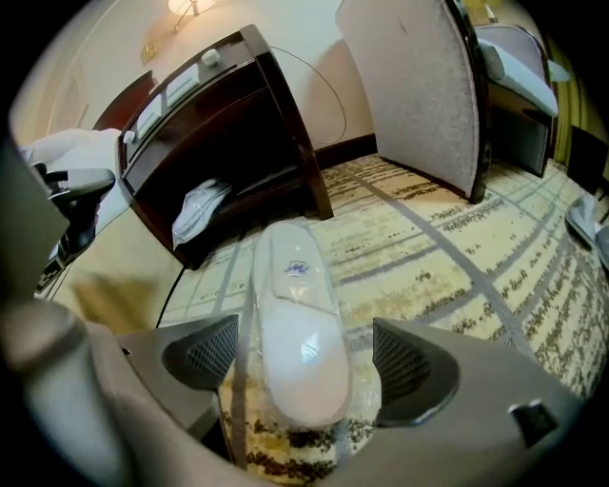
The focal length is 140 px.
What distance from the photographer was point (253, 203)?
1.042 ft

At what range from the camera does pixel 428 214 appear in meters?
0.237

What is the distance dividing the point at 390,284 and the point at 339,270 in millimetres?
81

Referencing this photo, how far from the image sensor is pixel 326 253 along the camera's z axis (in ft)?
0.871

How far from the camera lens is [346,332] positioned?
0.155 meters

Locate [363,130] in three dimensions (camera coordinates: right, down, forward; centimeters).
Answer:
(32.2, -64.0, 62.0)

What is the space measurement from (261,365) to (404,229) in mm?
322

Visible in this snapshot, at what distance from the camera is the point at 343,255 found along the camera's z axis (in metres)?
0.248

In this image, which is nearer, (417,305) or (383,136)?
(417,305)

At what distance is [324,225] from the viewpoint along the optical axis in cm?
33.2

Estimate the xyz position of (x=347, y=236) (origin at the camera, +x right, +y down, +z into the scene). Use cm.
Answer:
(8.8, -2.3, 27.9)

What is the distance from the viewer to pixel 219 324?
0.066 m

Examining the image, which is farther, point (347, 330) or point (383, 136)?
point (383, 136)

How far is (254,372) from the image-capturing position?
15.0 centimetres

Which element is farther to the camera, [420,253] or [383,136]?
[383,136]

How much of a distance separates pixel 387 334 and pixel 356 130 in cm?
91.2

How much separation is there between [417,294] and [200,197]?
1.667ft
